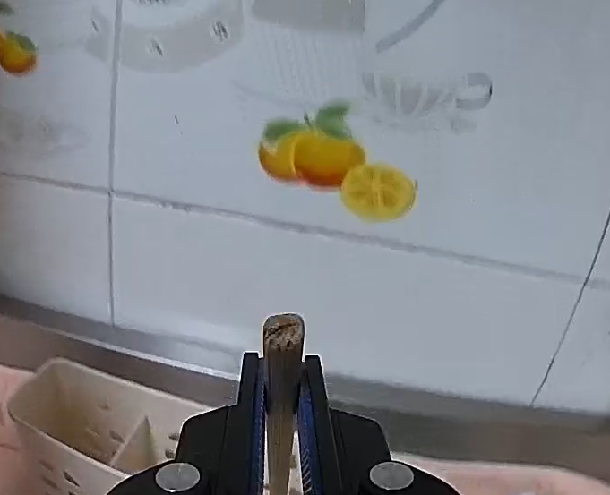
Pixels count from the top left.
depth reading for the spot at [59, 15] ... 0.309 metres
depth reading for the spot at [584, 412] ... 0.384 metres
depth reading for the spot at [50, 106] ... 0.337 metres
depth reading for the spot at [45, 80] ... 0.330 metres
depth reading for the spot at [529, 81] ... 0.293 metres
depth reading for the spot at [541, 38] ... 0.281 metres
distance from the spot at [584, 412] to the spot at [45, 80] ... 0.467 metres
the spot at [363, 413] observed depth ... 0.382 metres
